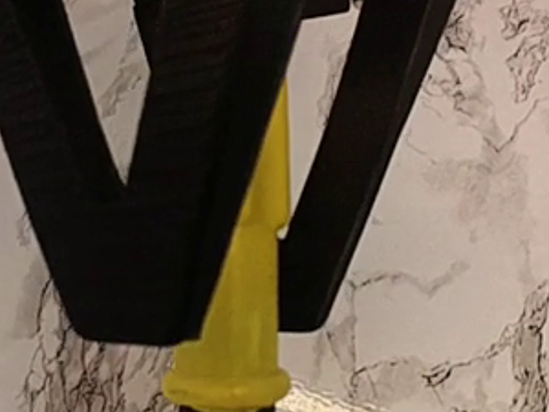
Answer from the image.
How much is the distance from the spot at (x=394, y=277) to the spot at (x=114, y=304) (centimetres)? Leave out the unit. 23.9
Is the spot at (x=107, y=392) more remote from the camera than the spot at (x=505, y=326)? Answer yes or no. Yes
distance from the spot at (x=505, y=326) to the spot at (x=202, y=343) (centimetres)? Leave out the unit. 21.8
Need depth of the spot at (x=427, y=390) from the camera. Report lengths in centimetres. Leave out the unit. 26.3
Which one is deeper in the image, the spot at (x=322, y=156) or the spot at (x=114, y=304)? spot at (x=322, y=156)
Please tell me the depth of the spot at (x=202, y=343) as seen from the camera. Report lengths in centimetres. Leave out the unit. 8.2
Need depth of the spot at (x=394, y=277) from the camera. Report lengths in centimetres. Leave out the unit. 28.9
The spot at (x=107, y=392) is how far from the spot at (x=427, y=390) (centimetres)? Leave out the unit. 16.3
